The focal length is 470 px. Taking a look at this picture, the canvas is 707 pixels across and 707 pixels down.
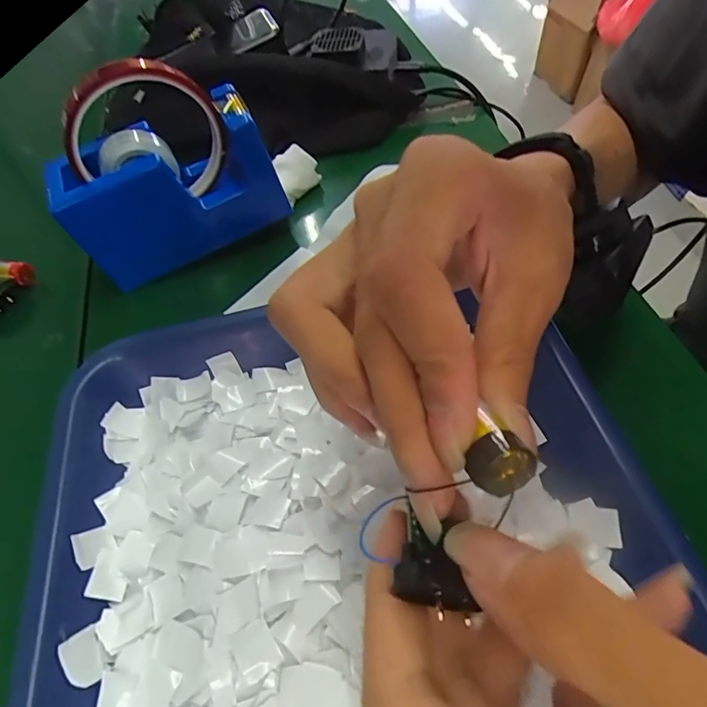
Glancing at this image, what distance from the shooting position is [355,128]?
15.88 inches

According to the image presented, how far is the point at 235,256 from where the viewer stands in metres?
0.342

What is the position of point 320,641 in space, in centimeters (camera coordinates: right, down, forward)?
(-1.3, 11.0, 18.1)

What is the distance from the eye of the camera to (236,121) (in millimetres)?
273

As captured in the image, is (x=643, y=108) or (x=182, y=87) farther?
(x=643, y=108)

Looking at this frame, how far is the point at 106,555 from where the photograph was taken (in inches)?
8.15

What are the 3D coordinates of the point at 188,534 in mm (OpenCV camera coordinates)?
(-74, 81, 211)

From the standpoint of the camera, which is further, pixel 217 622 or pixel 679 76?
pixel 679 76

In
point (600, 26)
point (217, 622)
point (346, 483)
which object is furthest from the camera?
point (600, 26)

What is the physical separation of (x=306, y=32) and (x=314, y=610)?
0.452 m

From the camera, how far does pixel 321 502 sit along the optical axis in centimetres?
21.3

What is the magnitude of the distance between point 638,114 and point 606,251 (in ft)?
0.449

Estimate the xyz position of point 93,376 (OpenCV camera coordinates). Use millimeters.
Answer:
(-134, 12, 244)

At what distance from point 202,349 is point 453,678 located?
197mm

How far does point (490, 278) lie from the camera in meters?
0.149

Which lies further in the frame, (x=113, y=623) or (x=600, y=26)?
(x=600, y=26)

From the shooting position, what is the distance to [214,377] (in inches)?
10.41

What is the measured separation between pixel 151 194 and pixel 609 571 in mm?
303

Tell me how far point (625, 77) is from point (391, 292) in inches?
11.43

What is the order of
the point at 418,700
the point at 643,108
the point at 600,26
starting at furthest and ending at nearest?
the point at 600,26, the point at 643,108, the point at 418,700

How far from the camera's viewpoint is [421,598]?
0.368 feet

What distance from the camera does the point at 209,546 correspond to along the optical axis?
7.97 inches

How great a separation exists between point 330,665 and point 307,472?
78mm
